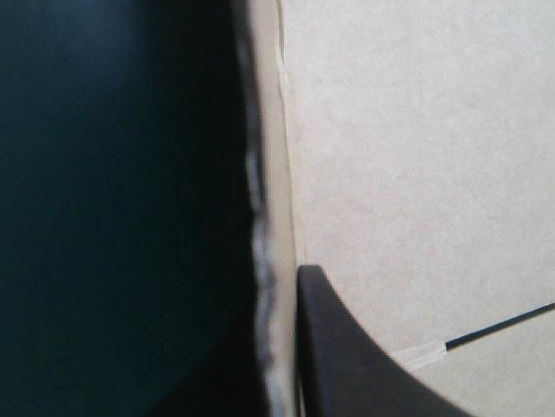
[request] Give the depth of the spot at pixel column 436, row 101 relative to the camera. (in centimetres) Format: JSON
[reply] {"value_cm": 17.1}
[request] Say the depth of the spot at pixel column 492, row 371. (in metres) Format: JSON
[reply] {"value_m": 0.215}
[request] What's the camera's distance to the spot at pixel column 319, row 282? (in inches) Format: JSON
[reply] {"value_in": 4.2}
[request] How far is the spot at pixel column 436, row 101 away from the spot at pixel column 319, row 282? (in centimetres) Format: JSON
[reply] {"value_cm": 9.7}
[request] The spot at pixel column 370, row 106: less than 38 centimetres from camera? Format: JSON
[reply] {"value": true}
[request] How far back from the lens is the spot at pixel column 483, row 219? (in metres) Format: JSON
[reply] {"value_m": 0.192}
